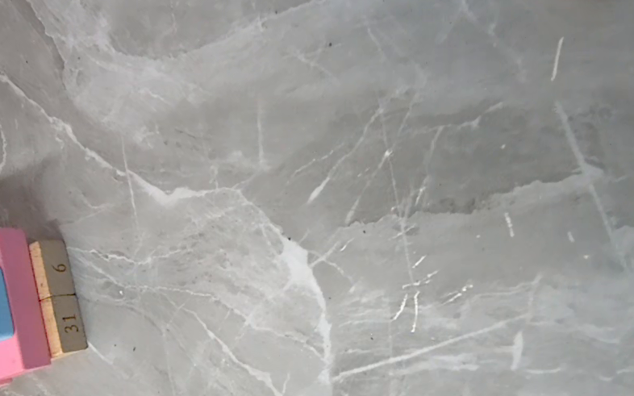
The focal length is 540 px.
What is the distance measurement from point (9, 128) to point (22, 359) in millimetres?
114

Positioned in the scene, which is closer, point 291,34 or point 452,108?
point 452,108

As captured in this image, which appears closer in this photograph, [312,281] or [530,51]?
[530,51]

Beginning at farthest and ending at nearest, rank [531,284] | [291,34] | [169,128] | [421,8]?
[169,128], [291,34], [421,8], [531,284]

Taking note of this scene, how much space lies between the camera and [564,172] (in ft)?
0.548

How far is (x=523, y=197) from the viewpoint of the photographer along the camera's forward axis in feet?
0.562

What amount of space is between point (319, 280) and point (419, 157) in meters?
0.054

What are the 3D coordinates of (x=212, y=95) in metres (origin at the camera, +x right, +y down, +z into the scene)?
(-0.042, -0.037, 0.226)

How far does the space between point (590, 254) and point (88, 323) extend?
21.1 centimetres

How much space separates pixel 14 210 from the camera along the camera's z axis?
275 millimetres

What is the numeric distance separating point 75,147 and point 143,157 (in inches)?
1.65

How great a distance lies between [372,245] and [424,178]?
0.028m

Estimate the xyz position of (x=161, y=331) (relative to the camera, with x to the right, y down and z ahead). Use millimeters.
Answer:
(-67, 55, 229)

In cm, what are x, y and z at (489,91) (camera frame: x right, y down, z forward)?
(5.4, -3.0, 17.9)

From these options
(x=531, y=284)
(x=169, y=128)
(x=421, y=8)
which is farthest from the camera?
(x=169, y=128)

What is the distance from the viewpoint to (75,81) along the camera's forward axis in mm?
261

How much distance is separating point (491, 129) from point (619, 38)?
0.041 metres

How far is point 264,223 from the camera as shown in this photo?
211 mm

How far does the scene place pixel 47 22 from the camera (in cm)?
27.1

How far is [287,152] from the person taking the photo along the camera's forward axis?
0.209m

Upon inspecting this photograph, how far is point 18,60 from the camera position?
0.916 feet

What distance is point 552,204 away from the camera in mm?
168
